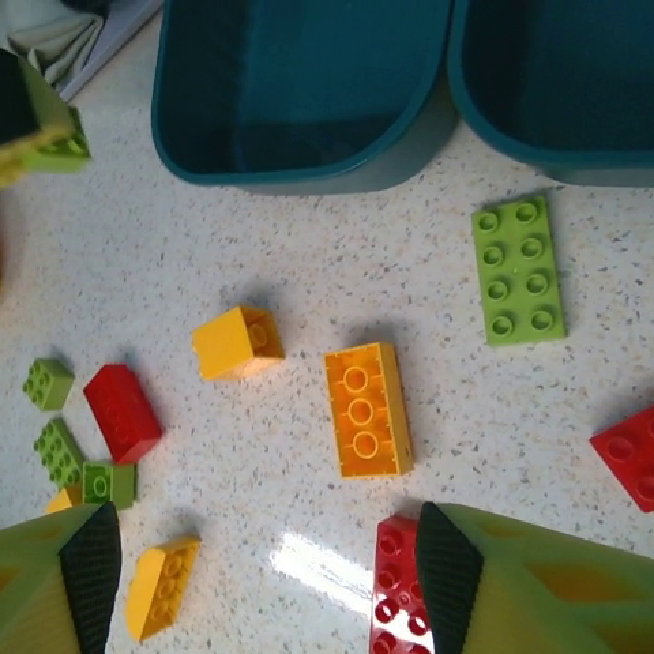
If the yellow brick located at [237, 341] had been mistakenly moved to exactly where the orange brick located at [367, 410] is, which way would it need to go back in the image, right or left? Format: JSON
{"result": "left"}
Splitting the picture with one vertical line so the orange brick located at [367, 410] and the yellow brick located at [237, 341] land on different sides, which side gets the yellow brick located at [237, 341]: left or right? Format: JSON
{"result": "left"}
